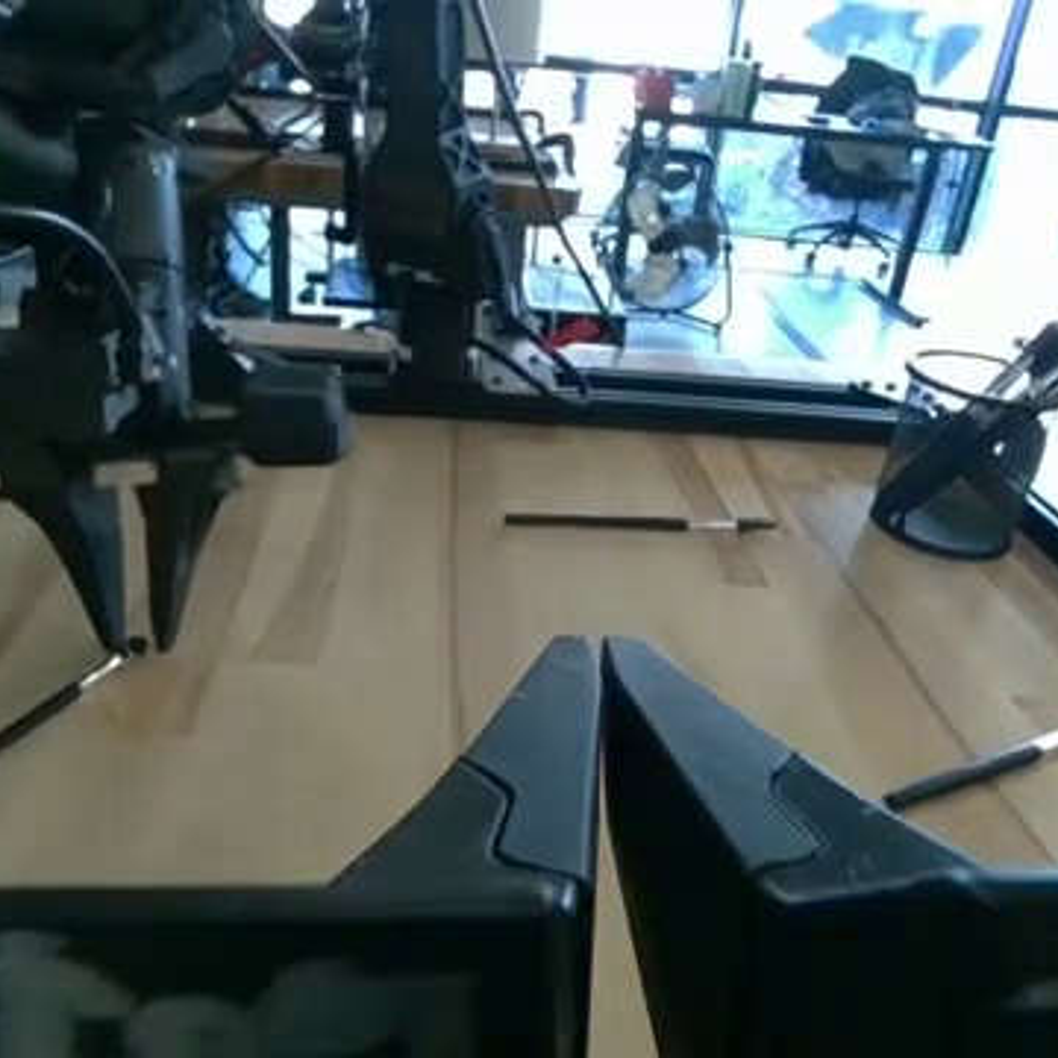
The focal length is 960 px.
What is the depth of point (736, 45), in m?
3.61
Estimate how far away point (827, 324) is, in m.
3.73
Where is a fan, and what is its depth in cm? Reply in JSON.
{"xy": [662, 216], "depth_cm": 374.9}
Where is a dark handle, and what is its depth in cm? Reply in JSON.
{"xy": [977, 774], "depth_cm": 38.4}
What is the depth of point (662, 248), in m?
3.72
